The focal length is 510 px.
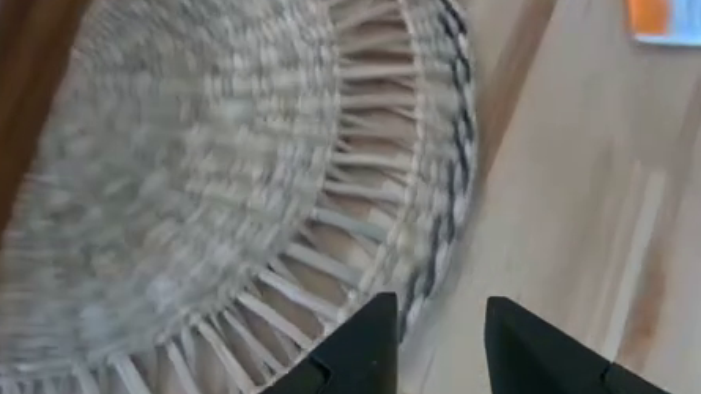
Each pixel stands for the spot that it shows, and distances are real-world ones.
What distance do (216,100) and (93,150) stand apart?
54mm

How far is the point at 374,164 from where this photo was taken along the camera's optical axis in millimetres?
234

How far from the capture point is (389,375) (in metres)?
0.081

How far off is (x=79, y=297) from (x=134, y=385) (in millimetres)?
41

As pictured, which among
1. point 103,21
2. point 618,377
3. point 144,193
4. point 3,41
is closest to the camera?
point 618,377

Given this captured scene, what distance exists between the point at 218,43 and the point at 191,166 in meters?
0.059

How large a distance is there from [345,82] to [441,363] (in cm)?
13.5

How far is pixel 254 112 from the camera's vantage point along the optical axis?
0.235 meters

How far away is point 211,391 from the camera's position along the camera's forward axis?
20.2 centimetres

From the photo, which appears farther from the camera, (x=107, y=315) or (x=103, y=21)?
(x=103, y=21)

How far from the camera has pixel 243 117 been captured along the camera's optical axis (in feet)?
0.770

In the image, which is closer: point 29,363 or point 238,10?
point 29,363

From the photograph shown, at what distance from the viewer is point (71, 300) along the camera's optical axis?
20.8 cm

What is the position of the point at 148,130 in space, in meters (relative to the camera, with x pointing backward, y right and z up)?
(-0.230, -0.085, 0.028)

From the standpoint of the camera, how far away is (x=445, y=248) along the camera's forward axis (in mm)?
224

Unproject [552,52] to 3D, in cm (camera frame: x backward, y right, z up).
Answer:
(-26.0, 10.5, 7.5)

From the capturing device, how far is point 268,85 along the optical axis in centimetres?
24.0

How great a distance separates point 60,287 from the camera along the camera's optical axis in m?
0.209

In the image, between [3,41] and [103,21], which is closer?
[3,41]

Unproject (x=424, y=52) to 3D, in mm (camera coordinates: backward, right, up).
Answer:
(-251, 37, 70)

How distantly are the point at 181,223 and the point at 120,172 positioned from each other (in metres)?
0.033

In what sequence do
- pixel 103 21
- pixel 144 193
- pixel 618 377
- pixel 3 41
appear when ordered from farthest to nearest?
pixel 103 21 > pixel 144 193 > pixel 3 41 > pixel 618 377

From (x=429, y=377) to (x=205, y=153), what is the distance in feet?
0.446
